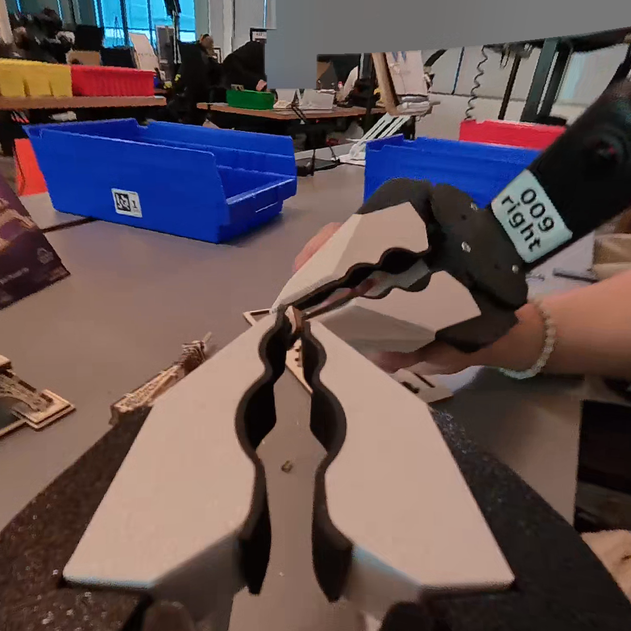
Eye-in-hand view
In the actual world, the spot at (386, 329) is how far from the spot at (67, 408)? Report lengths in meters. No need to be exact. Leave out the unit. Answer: 0.20
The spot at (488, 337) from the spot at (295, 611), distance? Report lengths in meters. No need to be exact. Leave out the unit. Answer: 0.14
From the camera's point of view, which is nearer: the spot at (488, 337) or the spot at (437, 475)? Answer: spot at (437, 475)
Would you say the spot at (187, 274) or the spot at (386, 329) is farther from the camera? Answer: spot at (187, 274)
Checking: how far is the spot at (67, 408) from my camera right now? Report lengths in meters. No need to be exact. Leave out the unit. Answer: 0.26
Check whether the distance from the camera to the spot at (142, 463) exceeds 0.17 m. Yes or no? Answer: No.
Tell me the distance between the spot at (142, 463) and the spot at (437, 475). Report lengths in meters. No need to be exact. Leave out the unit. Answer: 0.05
